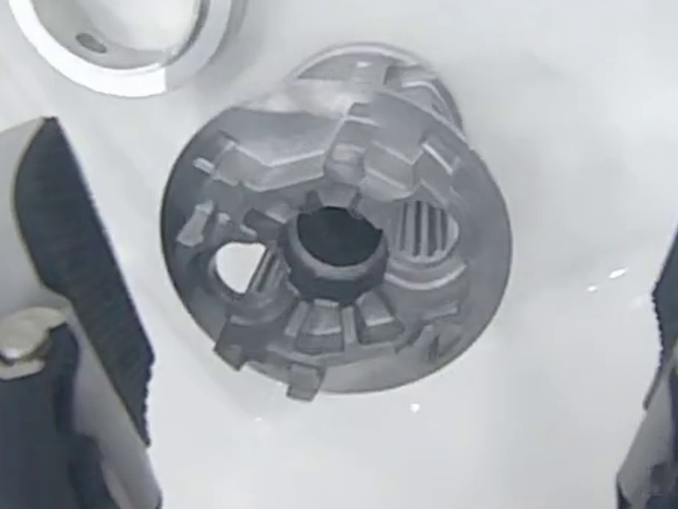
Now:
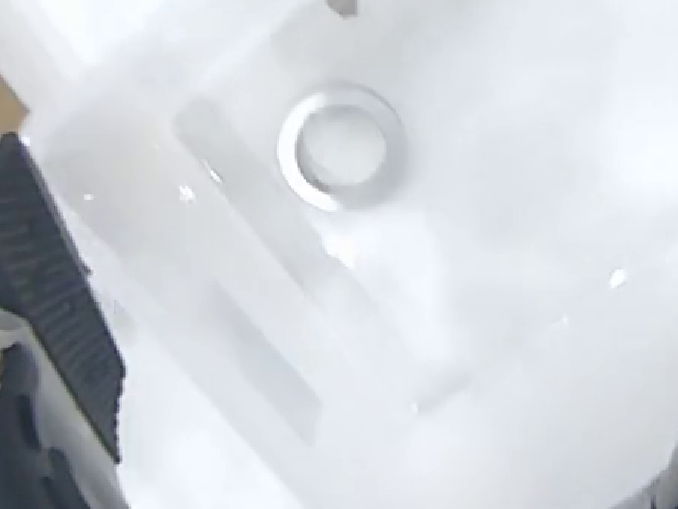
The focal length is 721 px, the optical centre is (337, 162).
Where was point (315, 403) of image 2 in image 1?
hidden
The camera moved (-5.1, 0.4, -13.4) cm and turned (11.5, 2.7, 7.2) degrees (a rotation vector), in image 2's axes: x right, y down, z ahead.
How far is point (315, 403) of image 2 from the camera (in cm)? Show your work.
Match in image 1: hidden, so can't triangulate
Estimated depth ≈ 26.7 cm
